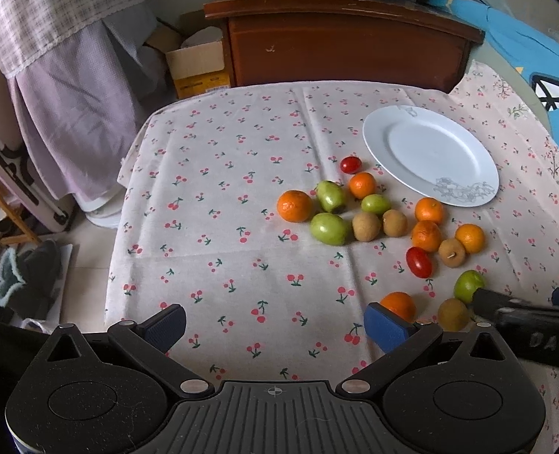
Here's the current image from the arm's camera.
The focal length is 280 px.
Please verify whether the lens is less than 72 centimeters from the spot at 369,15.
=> Yep.
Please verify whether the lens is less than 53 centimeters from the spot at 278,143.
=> Yep.
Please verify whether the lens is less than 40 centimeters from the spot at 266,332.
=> Yep.
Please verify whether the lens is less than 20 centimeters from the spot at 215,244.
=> Nope.
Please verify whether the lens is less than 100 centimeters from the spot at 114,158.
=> Yep.
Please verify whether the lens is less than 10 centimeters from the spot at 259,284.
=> Nope.
